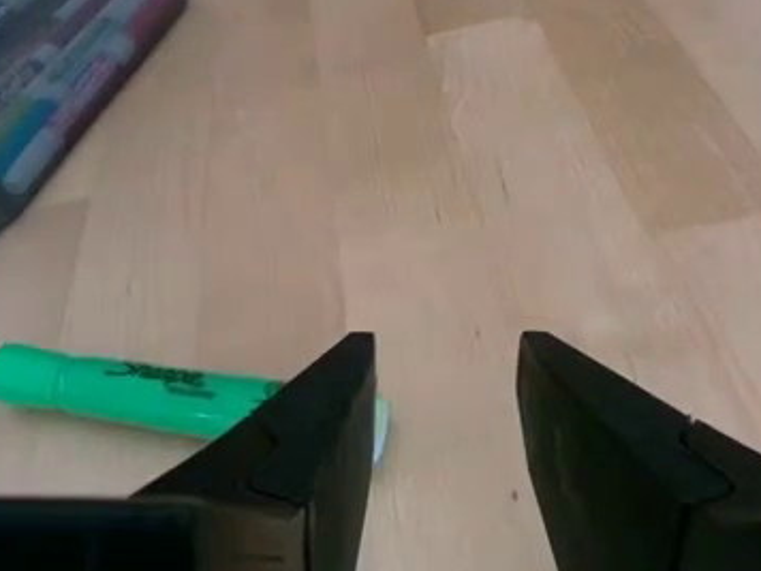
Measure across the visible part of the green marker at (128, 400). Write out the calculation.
Physical size ≈ 1.6 cm
Endpoints: (126, 422), (134, 363)
Size in pixels = √((134 - 126)² + (422 - 363)²) = 60 px
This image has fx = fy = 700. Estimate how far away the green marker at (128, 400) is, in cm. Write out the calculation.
Depth = focal length · physical size / size in pixels = 700 · 1.6 / 60 = 18.7 cm
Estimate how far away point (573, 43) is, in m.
0.28
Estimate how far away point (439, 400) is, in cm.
18.5
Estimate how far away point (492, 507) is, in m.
0.16
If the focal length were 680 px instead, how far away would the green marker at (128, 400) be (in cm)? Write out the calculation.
Depth = focal length · physical size / size in pixels = 680 · 1.6 / 60 = 18.1 cm
